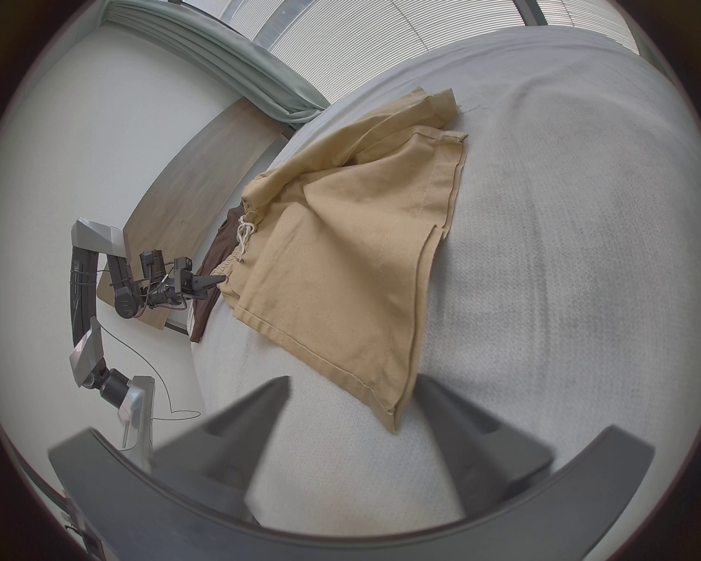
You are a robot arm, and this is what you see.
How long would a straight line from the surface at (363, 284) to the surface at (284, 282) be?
10.0 centimeters.

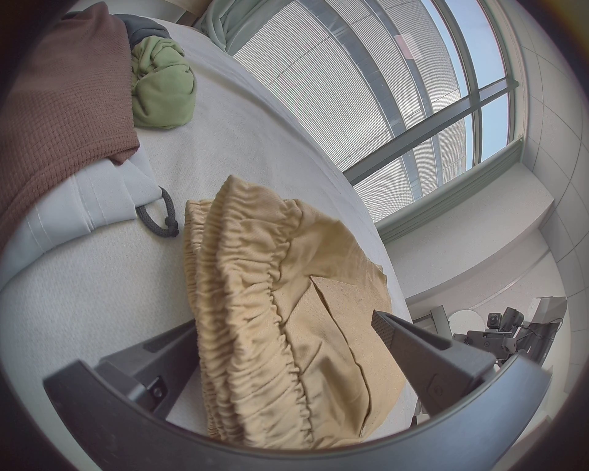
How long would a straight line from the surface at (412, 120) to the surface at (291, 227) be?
167.9 centimeters.

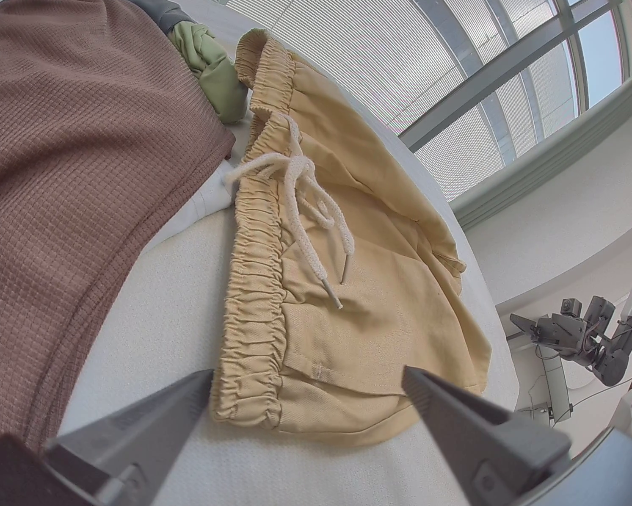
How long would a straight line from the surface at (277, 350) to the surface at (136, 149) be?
11.0 centimeters.

